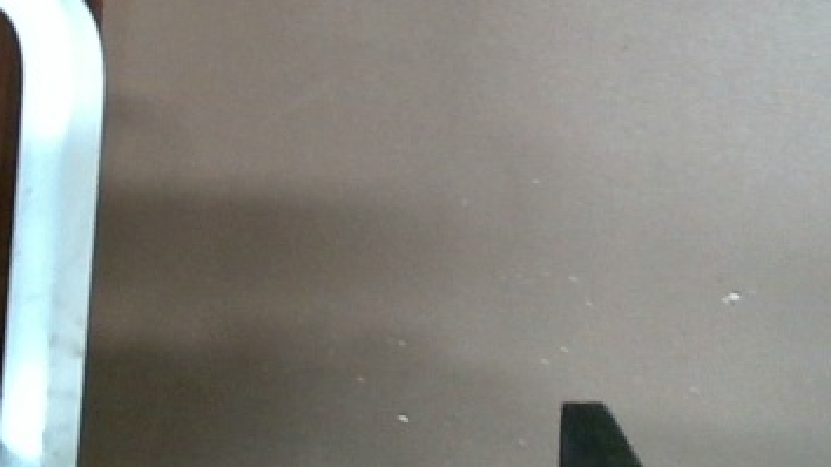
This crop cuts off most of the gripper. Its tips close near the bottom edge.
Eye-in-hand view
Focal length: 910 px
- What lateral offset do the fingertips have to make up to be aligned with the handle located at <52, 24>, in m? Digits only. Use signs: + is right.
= -0.034
